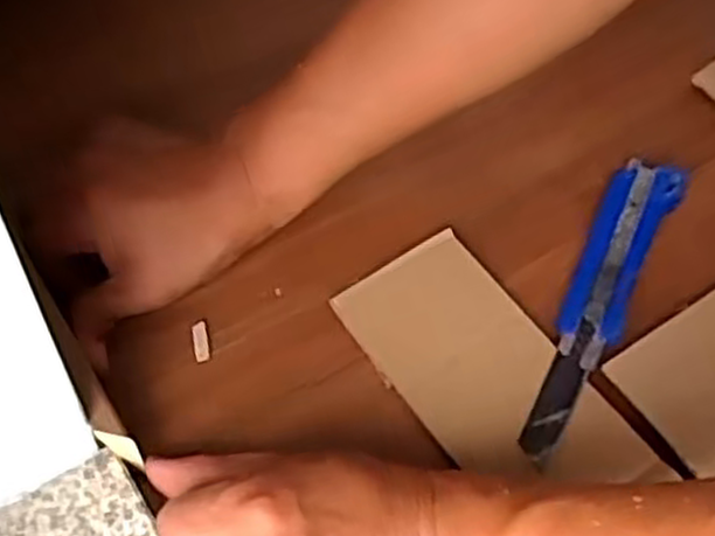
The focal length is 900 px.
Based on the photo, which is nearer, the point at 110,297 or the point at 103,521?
the point at 103,521

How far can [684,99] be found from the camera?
0.56 m

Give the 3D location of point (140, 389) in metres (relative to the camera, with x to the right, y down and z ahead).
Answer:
(-0.105, 0.059, 0.429)

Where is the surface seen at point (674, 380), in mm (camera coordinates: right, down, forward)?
(154, 55, 453)

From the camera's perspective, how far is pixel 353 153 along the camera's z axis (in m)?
0.43

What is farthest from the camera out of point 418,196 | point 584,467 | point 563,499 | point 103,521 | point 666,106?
point 666,106

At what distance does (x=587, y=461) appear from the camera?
43.0cm

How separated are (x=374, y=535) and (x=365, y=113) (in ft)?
0.61

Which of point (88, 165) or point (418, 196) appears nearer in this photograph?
point (88, 165)

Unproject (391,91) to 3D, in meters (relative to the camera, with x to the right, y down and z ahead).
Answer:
(0.015, -0.079, 0.407)

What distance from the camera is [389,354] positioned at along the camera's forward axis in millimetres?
457

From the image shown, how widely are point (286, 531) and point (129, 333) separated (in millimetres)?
161

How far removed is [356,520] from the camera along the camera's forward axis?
346 millimetres

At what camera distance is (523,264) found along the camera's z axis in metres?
0.49

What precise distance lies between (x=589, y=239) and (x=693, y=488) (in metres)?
0.21

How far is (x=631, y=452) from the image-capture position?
1.419ft

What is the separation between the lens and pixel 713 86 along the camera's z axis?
0.56 m

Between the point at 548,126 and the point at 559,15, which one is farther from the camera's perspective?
the point at 548,126

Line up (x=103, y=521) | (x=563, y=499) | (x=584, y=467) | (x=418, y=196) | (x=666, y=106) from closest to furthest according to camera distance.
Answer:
(x=563, y=499) → (x=103, y=521) → (x=584, y=467) → (x=418, y=196) → (x=666, y=106)

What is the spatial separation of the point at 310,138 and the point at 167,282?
10.0 centimetres

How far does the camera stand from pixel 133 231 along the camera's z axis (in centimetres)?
42.1

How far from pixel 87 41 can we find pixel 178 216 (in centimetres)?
19.6

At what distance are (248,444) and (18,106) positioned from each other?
0.27 m
